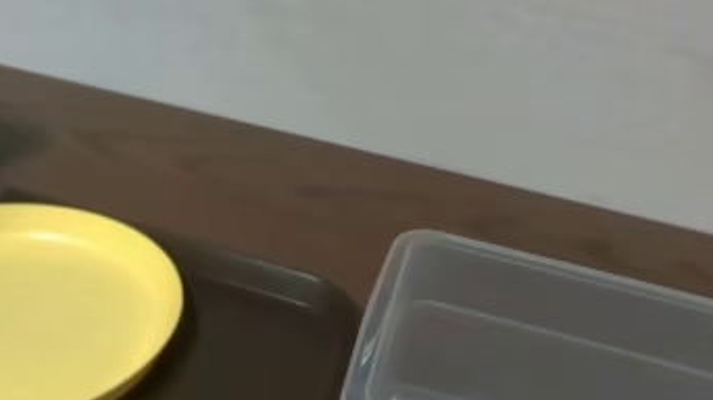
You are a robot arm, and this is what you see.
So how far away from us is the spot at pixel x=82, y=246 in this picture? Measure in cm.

39.3cm.

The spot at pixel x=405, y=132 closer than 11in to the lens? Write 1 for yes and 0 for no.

0

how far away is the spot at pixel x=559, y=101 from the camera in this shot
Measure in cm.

56.8cm.

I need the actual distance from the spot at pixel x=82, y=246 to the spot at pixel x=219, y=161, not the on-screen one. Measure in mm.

175mm.

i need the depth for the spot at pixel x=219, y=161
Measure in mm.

550mm.

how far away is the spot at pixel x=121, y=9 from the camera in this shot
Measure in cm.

61.4cm.

